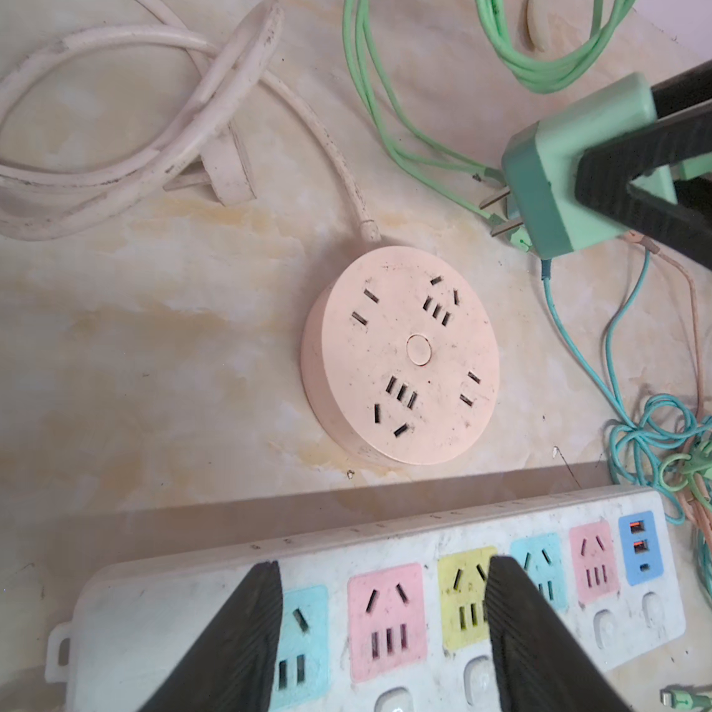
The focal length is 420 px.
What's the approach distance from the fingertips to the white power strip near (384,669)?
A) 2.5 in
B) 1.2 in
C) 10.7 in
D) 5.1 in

B

